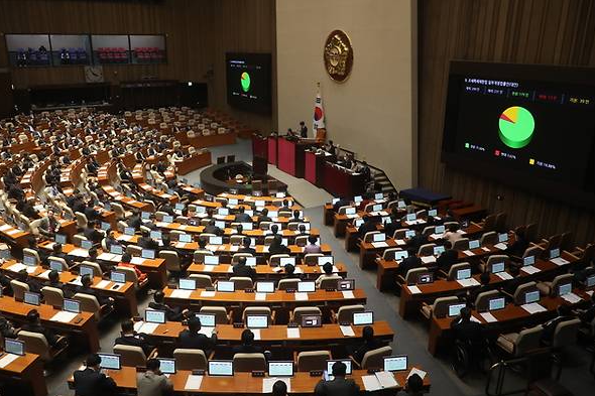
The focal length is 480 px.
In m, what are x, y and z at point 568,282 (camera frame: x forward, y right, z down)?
(8.98, 5.10, 1.60)

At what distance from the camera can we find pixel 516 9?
13.0m

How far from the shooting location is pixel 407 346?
8785 mm

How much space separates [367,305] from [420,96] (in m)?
9.22

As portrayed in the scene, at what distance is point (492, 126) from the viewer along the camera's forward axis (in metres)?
14.0

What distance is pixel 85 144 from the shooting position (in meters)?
22.6

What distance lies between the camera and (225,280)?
9447mm

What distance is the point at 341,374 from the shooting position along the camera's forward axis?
624cm

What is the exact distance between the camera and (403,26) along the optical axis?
1655 centimetres

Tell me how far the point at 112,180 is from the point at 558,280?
15956 millimetres

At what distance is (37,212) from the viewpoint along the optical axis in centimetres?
1338

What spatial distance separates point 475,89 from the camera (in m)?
14.3

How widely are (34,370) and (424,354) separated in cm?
639

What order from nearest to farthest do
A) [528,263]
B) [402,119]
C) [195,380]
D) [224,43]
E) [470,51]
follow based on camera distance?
[195,380] → [528,263] → [470,51] → [402,119] → [224,43]

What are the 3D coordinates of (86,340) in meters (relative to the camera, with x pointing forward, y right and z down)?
(8.49, -3.77, 2.54)

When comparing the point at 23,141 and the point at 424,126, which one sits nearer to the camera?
the point at 424,126

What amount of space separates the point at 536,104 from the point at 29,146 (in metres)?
21.1

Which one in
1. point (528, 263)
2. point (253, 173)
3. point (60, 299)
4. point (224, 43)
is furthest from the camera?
point (224, 43)

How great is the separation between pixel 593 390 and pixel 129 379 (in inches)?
275

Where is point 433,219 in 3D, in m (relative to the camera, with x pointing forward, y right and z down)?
(13.35, 3.79, 0.59)

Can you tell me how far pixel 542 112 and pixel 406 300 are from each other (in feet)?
21.6

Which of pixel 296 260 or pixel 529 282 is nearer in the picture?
pixel 529 282
